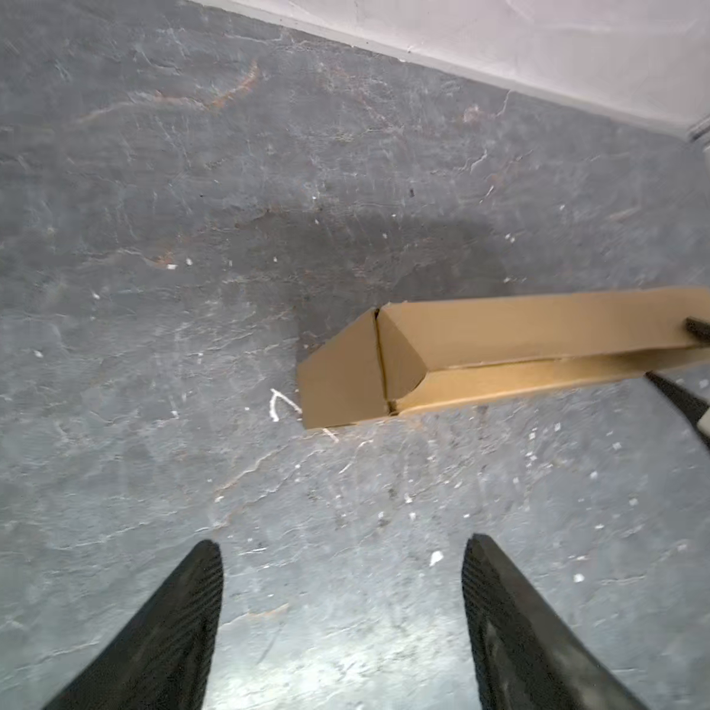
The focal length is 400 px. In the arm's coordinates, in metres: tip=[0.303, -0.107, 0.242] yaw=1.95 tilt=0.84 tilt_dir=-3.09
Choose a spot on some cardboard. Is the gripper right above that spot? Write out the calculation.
Cardboard: at (429, 356)
Spot straight below the gripper: (241, 507)
Offset right in the image ~ 0.061 m
Offset up in the image ~ 0.068 m
Image right, in the arm's axes = (cos(yaw), sin(yaw)) = (cos(1.95), sin(1.95)) = (-0.370, 0.929)
Image up, in the arm's axes = (-sin(yaw), cos(yaw)) = (-0.929, -0.370)
Move = offset right * image right + offset up * image up = 0.061 * (-0.370, 0.929) + 0.068 * (-0.929, -0.370) = (-0.086, 0.032) m
New position = tip + move = (0.303, -0.107) + (-0.086, 0.032) = (0.217, -0.075) m
Distance to move = sqrt((-0.086)**2 + 0.032**2) = 0.092 m
Lined up (within 0.02 m)? 0.092 >= 0.02, so no
